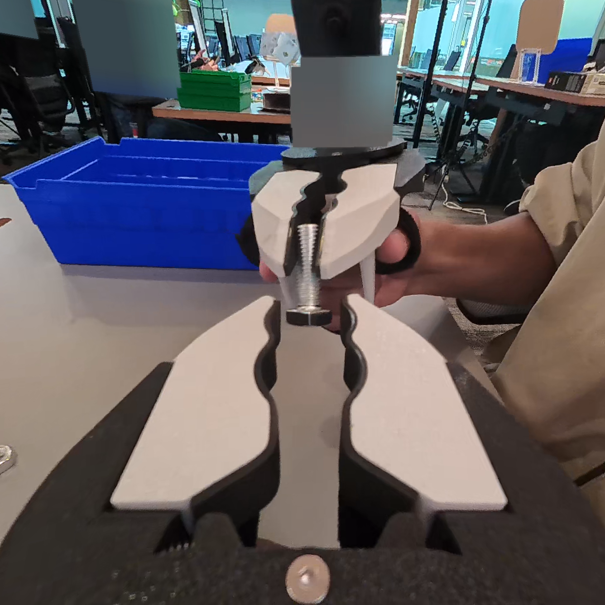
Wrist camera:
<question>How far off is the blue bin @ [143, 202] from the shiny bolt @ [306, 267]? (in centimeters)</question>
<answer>About 32.0 centimeters</answer>
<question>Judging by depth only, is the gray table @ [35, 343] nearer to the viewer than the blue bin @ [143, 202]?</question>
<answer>Yes</answer>
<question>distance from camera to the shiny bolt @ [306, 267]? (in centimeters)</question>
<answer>About 13.6 centimeters</answer>
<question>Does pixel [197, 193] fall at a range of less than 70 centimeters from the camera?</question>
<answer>Yes</answer>
